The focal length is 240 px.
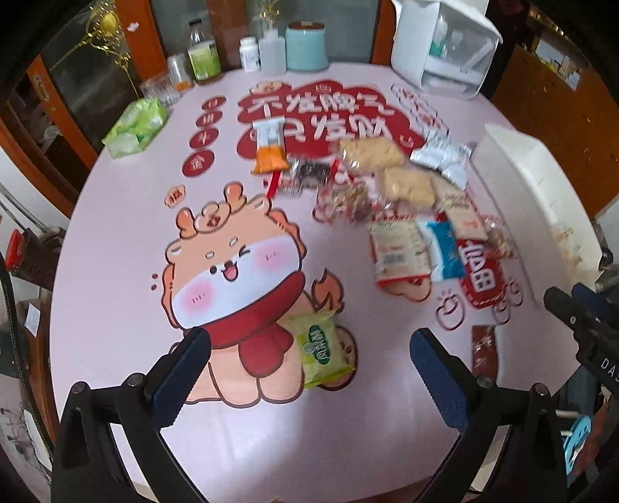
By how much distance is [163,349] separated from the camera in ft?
0.72

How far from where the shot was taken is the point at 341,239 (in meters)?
0.27

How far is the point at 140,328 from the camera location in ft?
0.74

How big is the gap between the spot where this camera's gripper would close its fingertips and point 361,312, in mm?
124

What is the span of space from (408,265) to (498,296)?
154 millimetres

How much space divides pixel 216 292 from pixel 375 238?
0.610 ft

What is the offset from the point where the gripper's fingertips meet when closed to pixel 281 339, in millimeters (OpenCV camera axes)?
(-25, 42, 98)

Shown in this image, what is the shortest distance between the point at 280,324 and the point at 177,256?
15.2 cm

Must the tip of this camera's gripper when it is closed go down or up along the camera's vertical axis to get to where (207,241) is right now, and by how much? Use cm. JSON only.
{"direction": "up", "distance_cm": 6.0}

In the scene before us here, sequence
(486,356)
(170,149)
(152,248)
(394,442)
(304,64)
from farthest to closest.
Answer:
1. (304,64)
2. (170,149)
3. (152,248)
4. (486,356)
5. (394,442)

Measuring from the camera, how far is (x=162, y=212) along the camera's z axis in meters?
0.29

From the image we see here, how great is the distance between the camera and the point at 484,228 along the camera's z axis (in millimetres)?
274

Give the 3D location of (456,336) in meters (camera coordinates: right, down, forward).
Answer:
(0.173, 0.086, 0.227)

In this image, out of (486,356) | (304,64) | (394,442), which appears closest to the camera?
(394,442)

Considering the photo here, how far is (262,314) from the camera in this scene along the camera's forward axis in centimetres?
23.8

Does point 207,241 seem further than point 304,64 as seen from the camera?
No

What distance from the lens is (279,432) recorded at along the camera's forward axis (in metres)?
0.19

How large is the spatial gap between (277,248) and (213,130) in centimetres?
27.4

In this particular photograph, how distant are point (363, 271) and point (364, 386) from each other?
123 millimetres

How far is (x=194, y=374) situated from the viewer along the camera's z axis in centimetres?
8.7

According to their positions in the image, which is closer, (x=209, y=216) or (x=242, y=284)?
(x=242, y=284)

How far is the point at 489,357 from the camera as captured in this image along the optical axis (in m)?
0.21

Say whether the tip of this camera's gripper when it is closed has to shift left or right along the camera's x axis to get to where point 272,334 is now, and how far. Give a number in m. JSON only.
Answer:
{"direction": "left", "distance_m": 0.035}

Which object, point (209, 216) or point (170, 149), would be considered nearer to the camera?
point (209, 216)

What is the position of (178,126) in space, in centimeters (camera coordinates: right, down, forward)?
(-26.0, -27.4, 37.2)

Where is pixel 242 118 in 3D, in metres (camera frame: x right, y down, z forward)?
(-0.119, -0.266, 0.369)

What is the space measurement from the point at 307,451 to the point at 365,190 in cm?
29.7
